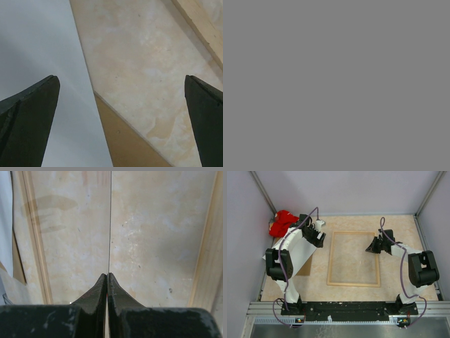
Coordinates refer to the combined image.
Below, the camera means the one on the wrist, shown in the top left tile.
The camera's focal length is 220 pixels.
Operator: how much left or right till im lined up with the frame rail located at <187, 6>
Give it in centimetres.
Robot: right 6.4
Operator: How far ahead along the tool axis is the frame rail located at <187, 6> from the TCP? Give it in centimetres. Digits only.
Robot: 9.2
